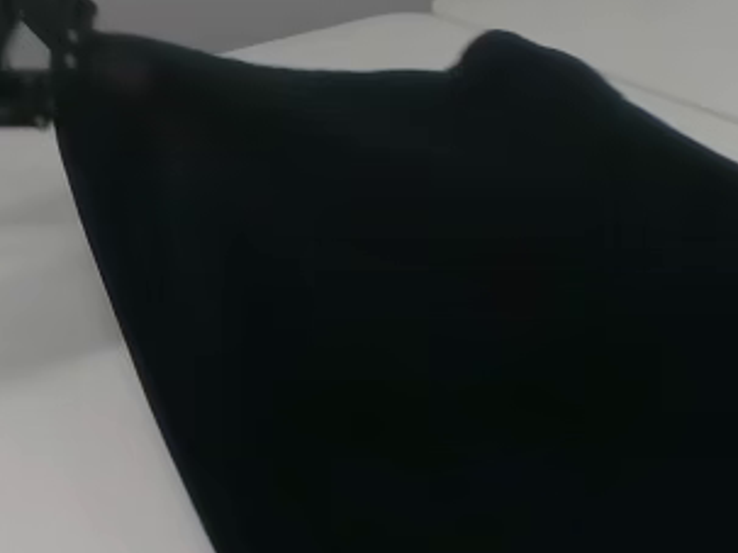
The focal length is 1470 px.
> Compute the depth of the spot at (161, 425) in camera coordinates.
Around 17.5 in
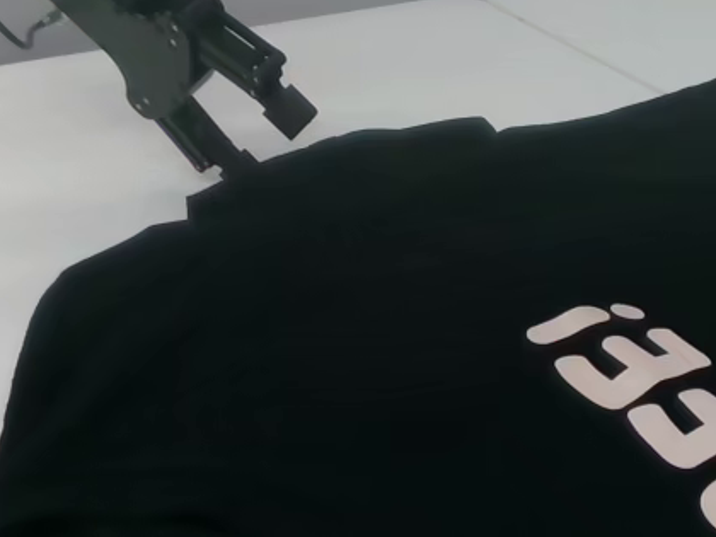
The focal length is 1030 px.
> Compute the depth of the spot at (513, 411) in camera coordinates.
Around 15.0 in
